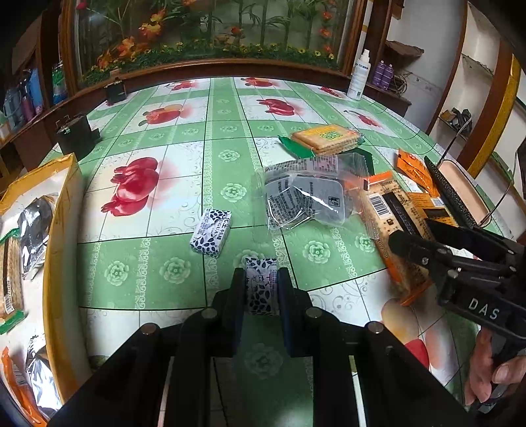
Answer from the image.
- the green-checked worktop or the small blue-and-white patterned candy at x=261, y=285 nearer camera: The small blue-and-white patterned candy.
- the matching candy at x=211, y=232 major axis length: 0.033 m.
